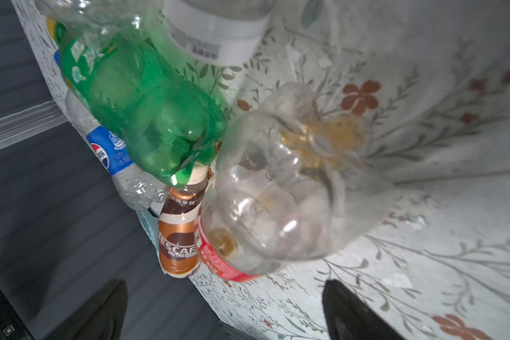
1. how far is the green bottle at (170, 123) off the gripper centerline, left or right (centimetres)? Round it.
left 3 cm
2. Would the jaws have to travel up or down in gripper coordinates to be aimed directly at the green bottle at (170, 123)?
up
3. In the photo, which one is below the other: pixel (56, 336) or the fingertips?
pixel (56, 336)
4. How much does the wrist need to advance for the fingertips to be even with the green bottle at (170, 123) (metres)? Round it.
0.05 m
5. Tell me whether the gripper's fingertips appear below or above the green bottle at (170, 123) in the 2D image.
below
